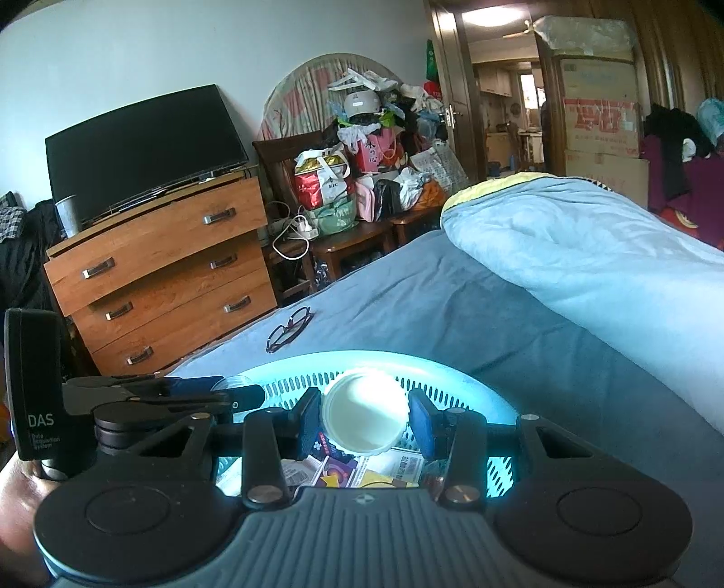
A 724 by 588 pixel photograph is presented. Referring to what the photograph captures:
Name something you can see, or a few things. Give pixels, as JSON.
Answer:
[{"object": "white cap", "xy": [364, 419]}]

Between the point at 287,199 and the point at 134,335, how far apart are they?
1003mm

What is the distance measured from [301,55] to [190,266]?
1.394 metres

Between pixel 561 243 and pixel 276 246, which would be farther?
pixel 276 246

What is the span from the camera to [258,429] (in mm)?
81

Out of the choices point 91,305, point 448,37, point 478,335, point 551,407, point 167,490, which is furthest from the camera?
point 448,37

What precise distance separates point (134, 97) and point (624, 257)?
189.1 centimetres

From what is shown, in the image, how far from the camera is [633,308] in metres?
0.444

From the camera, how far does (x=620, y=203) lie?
2.238 ft

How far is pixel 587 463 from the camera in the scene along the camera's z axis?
5.8 cm

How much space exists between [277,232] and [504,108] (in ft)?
12.479

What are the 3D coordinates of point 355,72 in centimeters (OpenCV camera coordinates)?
(-6.6, -143.2, 165.6)

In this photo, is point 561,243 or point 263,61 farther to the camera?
point 263,61

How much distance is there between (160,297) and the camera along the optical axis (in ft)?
3.568

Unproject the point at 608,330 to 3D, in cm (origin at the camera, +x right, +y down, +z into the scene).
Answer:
(43.3, 3.5, 49.0)

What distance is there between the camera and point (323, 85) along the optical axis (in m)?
1.663

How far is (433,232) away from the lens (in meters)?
1.125

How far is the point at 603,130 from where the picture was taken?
1.158m
